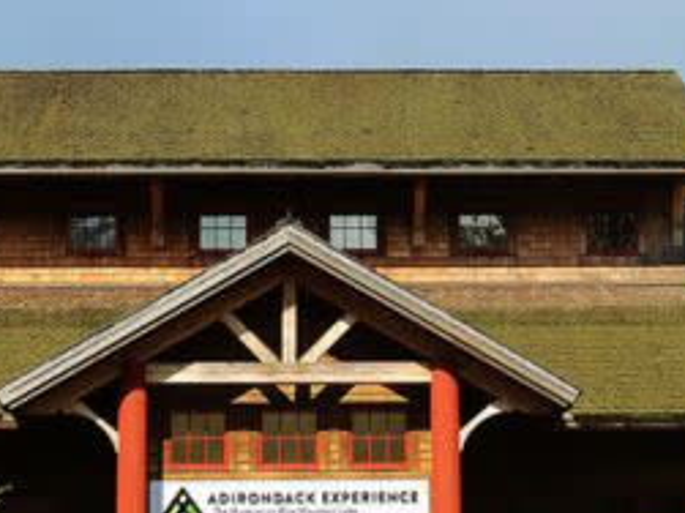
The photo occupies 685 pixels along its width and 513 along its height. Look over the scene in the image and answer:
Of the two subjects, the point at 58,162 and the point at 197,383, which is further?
the point at 58,162

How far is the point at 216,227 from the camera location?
1228 inches

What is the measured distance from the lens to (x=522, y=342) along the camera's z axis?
1130 inches

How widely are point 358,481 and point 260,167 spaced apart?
657 centimetres

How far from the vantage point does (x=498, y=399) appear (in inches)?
1012

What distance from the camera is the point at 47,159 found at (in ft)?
99.8

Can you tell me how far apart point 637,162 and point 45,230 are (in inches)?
387

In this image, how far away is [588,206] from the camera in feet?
103

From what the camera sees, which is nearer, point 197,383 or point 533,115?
point 197,383

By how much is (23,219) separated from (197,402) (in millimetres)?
6498

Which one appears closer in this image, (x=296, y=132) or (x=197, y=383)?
(x=197, y=383)

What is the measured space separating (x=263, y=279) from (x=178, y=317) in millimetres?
1301

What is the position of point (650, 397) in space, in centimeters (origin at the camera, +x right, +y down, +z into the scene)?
(452, 206, 2696)

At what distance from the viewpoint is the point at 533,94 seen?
34750 millimetres

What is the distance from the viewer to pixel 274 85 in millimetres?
35140

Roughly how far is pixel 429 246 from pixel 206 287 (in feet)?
21.8

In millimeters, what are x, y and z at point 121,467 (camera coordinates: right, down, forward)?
(-2975, 2855, 25213)

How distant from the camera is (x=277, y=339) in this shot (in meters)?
26.6

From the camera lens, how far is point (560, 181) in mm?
31167

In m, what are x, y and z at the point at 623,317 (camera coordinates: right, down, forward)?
(4.57, 0.99, 29.95)

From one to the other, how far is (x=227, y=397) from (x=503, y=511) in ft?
14.9
